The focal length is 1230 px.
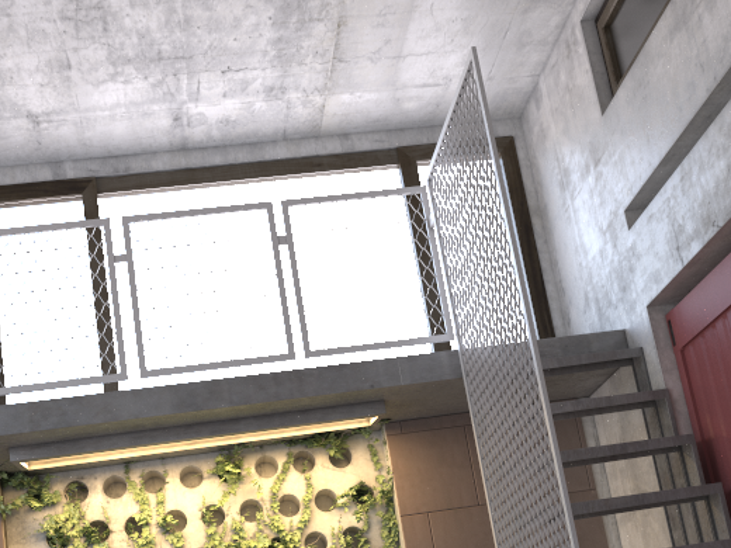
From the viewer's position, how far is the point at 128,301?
7.75m

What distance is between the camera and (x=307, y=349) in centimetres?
668

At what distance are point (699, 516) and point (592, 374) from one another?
1.22 metres

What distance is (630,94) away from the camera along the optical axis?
258 inches

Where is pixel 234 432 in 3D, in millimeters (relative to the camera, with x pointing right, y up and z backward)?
(-726, -875, -6753)

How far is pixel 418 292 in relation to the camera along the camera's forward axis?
798cm

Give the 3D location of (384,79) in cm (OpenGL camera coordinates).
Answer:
(12, 118, -773)

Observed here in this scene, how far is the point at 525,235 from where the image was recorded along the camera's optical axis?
322 inches

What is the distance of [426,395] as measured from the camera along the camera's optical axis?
6973 mm

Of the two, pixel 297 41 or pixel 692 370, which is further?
pixel 297 41

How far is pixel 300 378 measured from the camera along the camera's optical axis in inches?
261

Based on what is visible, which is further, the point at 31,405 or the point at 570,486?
the point at 570,486

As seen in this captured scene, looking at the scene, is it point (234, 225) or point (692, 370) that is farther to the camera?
point (234, 225)

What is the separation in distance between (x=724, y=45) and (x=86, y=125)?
3.93 m

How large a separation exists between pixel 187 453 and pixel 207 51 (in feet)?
7.69

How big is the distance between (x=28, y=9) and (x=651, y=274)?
3.49 m

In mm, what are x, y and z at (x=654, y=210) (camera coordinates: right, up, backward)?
(1479, 320, -6382)

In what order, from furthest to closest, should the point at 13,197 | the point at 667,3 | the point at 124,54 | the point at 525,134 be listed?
1. the point at 525,134
2. the point at 13,197
3. the point at 124,54
4. the point at 667,3

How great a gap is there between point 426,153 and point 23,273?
2.73 meters

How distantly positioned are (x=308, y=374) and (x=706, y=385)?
2075 mm

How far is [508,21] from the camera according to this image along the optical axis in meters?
7.34

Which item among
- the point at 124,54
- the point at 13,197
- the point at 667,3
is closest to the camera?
the point at 667,3

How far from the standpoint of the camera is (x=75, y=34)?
22.1 feet
